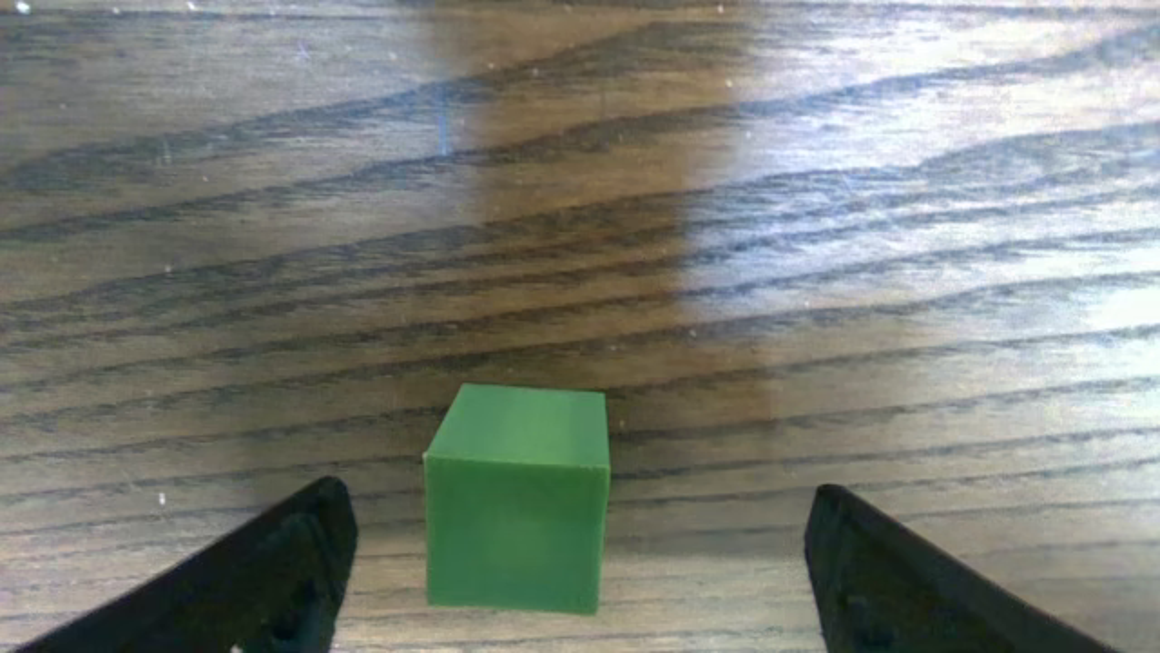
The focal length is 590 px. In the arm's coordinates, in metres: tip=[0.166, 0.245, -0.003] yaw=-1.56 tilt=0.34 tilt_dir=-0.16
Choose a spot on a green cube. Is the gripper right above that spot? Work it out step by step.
Green cube: pixel (517, 499)
Spot straight below the gripper: (583, 508)
Offset right in the picture ≈ -0.009 m
Offset up in the picture ≈ 0.011 m
Picture right, in the arm's axes = (cos(yaw), sin(yaw)) = (cos(-1.56), sin(-1.56)) = (0.011, -1.000)
Picture up, in the arm's axes = (-sin(yaw), cos(yaw)) = (1.000, 0.011)
Move = offset right × picture right + offset up × picture up = -0.009 × (0.011, -1.000) + 0.011 × (1.000, 0.011) = (0.011, 0.009) m
Goal = tip + move = (0.166, 0.245) + (0.011, 0.009) = (0.177, 0.254) m
Length of the move = √(0.011² + 0.009²) = 0.014 m
Lined up (within 0.02 m)? 0.014 < 0.02, so yes
